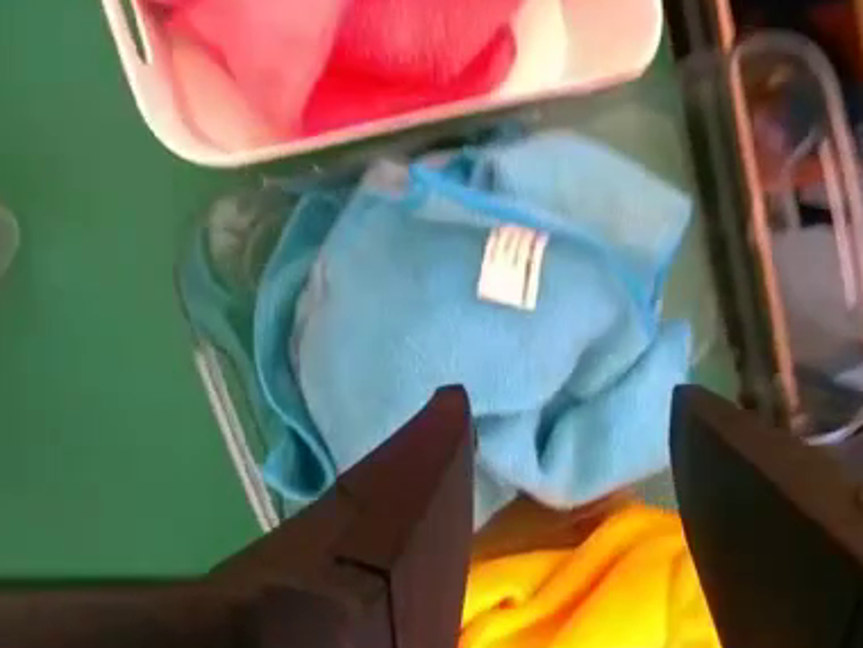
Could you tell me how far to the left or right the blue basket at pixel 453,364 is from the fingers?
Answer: left 1.0 inches
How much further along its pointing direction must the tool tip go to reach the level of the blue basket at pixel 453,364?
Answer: approx. 5.4 inches
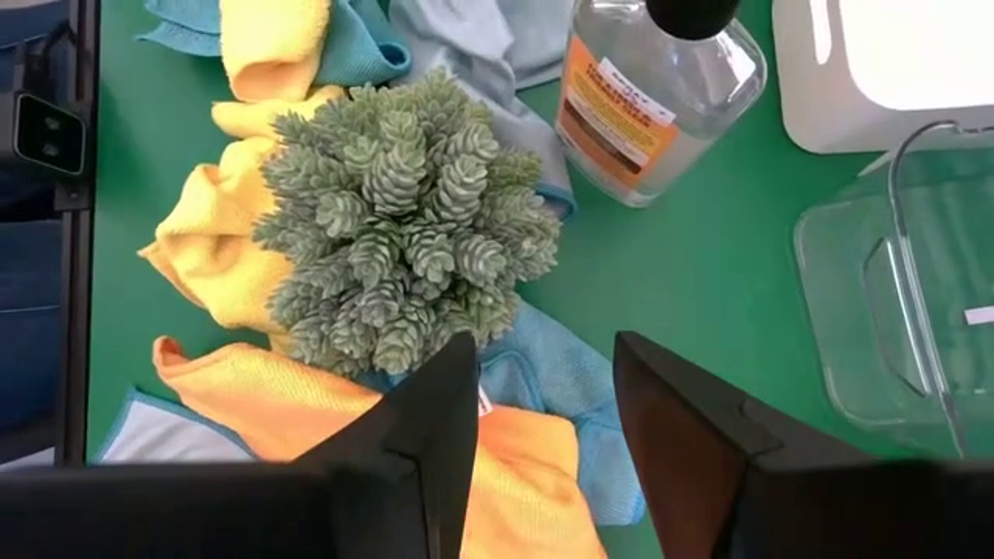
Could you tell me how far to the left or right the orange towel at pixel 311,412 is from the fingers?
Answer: left 3.7 inches
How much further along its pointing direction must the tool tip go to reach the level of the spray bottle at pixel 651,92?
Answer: approx. 4.8 inches
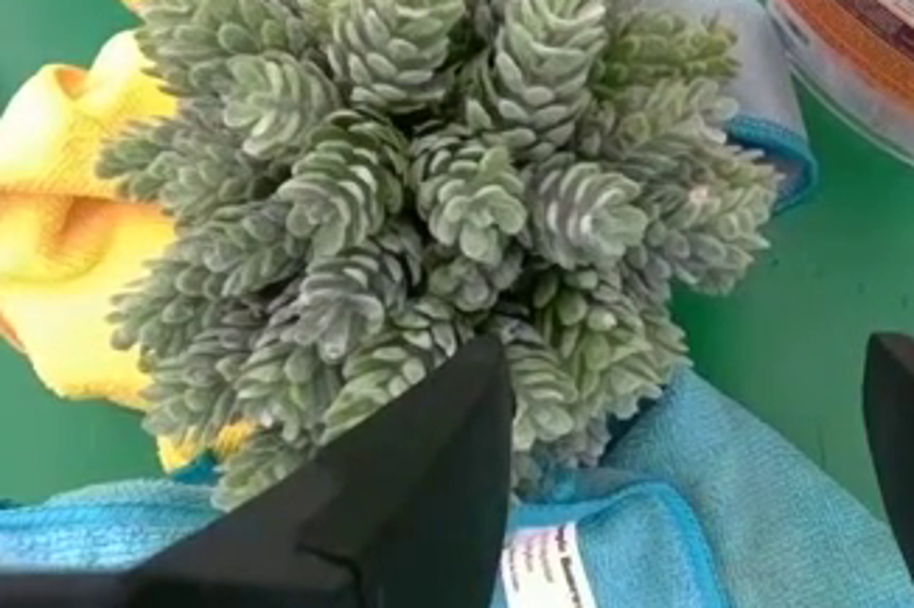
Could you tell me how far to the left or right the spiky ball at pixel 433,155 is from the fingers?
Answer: left 1.6 inches
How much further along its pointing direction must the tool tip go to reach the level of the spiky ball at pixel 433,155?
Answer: approx. 2.5 inches
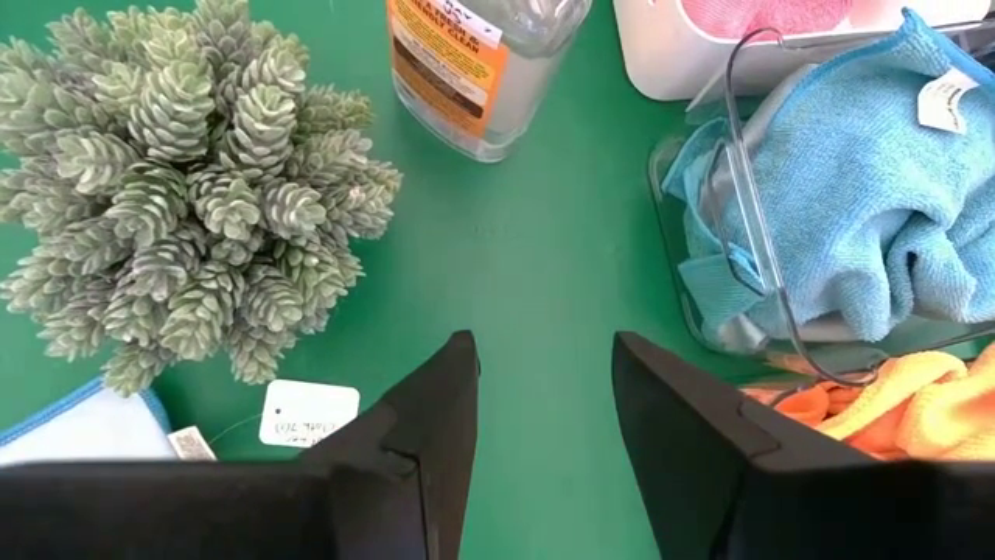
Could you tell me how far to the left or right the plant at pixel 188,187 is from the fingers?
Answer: left 4.5 inches
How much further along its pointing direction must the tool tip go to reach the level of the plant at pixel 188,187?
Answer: approx. 2.9 inches
